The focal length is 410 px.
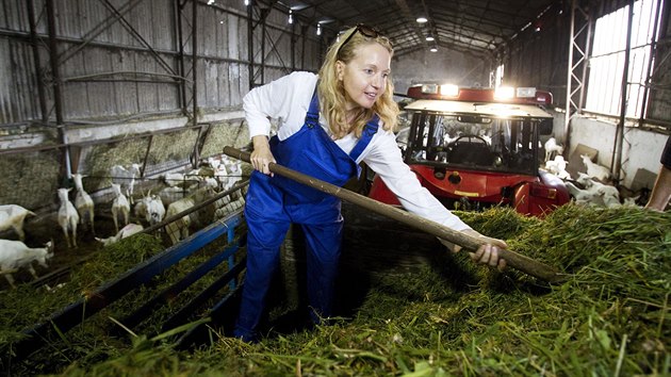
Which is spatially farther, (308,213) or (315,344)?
(308,213)

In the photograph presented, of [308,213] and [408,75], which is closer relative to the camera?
[308,213]

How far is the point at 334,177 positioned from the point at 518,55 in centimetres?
2453

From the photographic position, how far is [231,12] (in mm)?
15508

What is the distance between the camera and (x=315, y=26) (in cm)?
2341

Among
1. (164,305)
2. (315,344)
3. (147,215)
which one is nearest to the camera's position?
(315,344)

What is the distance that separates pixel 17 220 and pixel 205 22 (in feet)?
31.4

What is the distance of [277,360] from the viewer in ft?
4.86

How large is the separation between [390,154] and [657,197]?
88.4 inches

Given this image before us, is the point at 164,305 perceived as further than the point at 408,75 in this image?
No

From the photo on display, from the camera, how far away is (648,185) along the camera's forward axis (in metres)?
8.84

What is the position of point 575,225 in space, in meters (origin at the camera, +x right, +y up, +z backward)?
(1.40, -0.21, -2.38)

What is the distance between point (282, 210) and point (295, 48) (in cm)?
2043

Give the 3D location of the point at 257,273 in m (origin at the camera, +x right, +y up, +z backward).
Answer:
(-0.61, -0.66, -3.18)

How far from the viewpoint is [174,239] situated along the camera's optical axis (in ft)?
23.9

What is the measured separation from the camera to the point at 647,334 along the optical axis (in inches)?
53.3

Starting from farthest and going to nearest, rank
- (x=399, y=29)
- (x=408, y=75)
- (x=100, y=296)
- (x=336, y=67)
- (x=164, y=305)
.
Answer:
1. (x=408, y=75)
2. (x=399, y=29)
3. (x=164, y=305)
4. (x=336, y=67)
5. (x=100, y=296)

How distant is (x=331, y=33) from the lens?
26.0 meters

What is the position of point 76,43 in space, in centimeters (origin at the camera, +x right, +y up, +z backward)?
(-610, 342, -957)

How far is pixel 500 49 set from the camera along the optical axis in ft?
95.4

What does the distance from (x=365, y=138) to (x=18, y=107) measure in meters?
8.95

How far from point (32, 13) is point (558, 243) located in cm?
1020

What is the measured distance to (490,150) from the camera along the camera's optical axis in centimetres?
568
